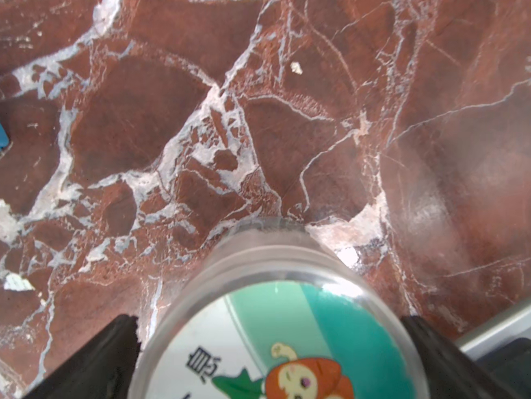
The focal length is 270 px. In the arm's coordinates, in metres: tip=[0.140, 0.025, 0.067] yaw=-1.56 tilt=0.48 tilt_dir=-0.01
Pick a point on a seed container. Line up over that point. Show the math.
Seed container: at (278, 346)
Where the gripper would land: (268, 326)
Gap right in the image: about 0.002 m
Gap up in the image: about 0.009 m, ignoring height (the point only appears below the landing spot because of the viewpoint)
Image right, in the arm's axes = (cos(yaw), sin(yaw)) = (cos(-1.56), sin(-1.56)) = (0.011, -1.000)
Image up, in the arm's axes = (-sin(yaw), cos(yaw)) = (1.000, 0.011)
Move = gap right * image right + gap up * image up = 0.002 * (0.011, -1.000) + 0.009 * (1.000, 0.011) = (0.009, -0.002) m
Goal = tip + move = (0.140, 0.025) + (0.009, -0.002) = (0.149, 0.023) m
Distance to move = sqrt(0.009^2 + (-0.002)^2) = 0.009 m
Lined up before moving (within 0.02 m)? 0.009 < 0.02, so yes
